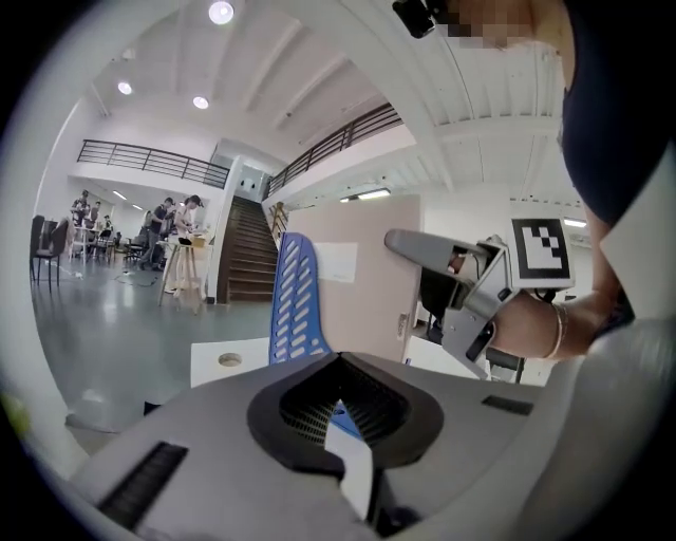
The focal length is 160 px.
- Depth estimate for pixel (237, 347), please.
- 381 mm.
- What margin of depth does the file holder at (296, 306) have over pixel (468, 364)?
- 147 mm.
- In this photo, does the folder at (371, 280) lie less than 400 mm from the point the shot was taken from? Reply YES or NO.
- YES.
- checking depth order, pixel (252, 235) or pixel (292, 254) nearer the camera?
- Pixel (292, 254).
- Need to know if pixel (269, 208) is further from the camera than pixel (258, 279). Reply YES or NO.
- YES.
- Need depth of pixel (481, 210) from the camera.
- 1949 mm.
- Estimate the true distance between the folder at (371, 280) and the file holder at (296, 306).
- 142 mm.
